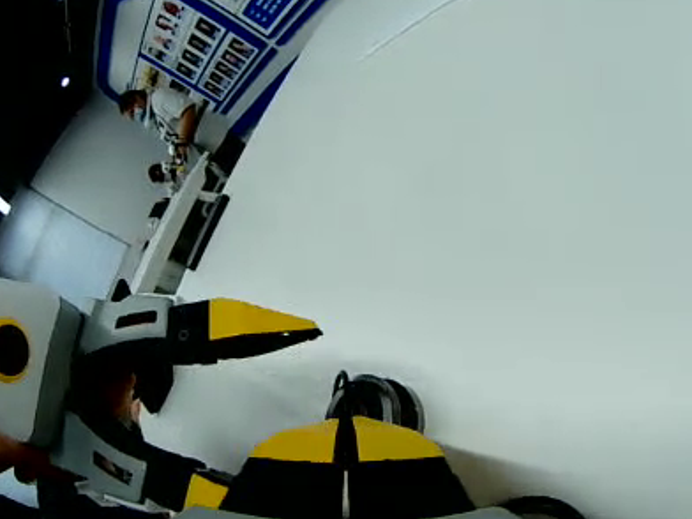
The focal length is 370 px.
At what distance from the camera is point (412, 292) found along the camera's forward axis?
18.0 cm

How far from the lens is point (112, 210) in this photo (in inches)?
147.69

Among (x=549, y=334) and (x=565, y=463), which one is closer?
(x=565, y=463)

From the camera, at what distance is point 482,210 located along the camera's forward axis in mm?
165

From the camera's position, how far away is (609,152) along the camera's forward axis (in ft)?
0.39

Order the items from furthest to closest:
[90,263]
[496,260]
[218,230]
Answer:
1. [90,263]
2. [218,230]
3. [496,260]

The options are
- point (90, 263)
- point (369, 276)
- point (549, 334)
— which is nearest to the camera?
point (549, 334)

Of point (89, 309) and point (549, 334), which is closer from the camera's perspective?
point (549, 334)

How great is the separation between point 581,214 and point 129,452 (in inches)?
8.22

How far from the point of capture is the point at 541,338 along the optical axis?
0.12 metres

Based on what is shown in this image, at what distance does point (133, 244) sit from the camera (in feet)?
12.70

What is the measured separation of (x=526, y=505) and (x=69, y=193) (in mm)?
4842

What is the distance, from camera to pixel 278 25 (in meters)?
2.30

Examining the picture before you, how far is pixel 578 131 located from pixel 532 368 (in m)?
0.10

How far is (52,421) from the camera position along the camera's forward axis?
0.400 feet

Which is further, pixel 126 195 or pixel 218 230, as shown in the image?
pixel 126 195

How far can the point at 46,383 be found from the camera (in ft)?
0.40

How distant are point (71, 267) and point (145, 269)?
97.03 inches

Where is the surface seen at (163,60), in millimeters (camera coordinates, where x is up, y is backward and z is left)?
(1873, -2884, 1746)

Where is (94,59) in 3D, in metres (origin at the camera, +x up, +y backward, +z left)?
(2.186, -3.001, 2.799)

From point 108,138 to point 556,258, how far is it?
4905 millimetres

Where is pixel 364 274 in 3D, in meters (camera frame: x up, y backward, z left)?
(-0.009, -0.218, -0.011)

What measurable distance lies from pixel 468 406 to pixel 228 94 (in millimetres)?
3655
